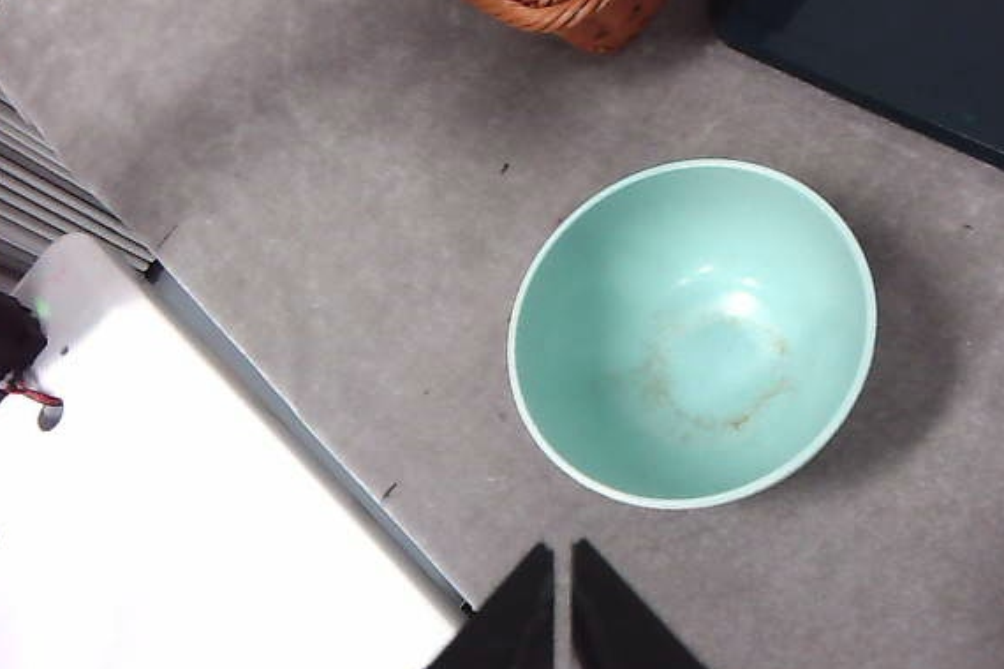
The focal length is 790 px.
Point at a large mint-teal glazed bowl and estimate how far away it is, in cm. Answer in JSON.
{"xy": [694, 319], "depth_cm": 31.1}
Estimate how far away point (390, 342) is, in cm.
36.9
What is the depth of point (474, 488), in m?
0.330
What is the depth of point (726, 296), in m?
0.305
